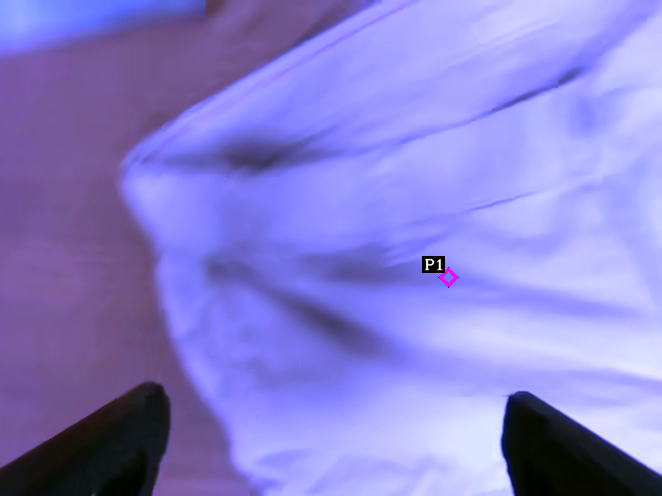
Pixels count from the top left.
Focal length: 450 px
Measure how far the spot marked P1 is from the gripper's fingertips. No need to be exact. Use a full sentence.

The spot marked P1 lies roughly 0.16 metres from the fingertips.

